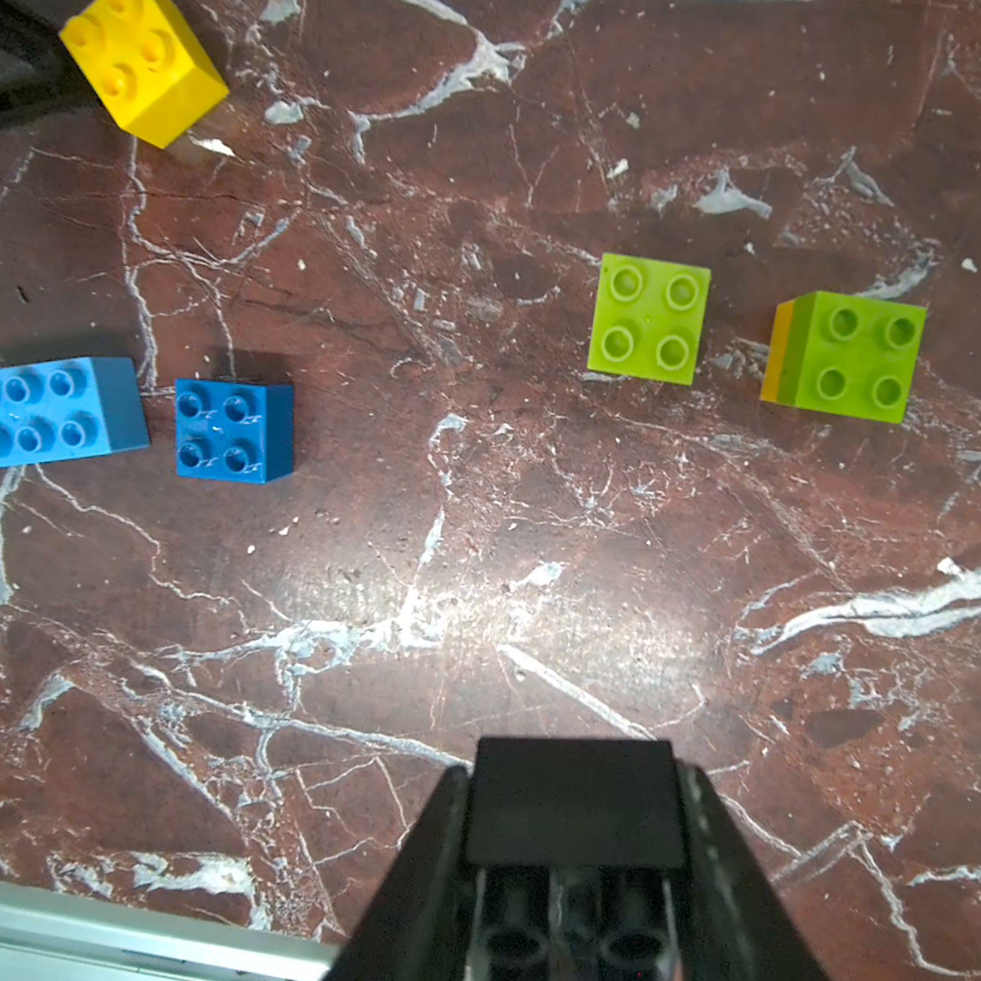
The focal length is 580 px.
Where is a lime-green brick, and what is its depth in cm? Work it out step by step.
Location: (654, 295)
Endpoints: (595, 311), (701, 327)
Size in the image = sqrt((701 - 595)**2 + (327 - 311)**2) = 107 px
Physical size ~ 3.1 cm
Depth = focal length * physical size / size in the image = 580 * 3.1 / 107 = 16.8 cm
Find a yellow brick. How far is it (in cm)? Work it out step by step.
Location: (134, 45)
Endpoints: (98, 93), (190, 28)
Size in the image = sqrt((190 - 98)**2 + (93 - 28)**2) = 113 px
Physical size ~ 3.5 cm
Depth = focal length * physical size / size in the image = 580 * 3.5 / 113 = 18.0 cm
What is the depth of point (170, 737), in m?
0.239
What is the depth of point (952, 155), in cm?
19.5
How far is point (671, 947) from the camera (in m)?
0.075
